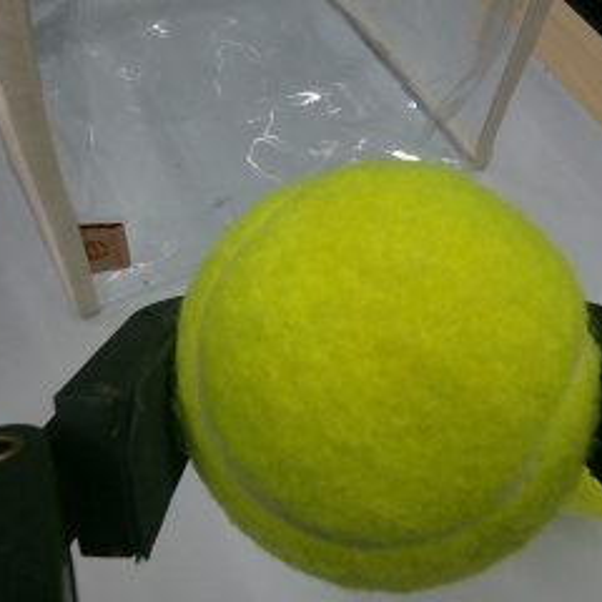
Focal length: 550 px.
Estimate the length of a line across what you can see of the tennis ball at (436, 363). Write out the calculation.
Physical size ≈ 5.9 cm
Edges: (187, 432), (586, 323)
Size in pixels = √((586 − 187)² + (432 − 323)²) = 414 px
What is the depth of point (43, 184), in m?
0.198
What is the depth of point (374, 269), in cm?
6.9
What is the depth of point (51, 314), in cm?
26.5
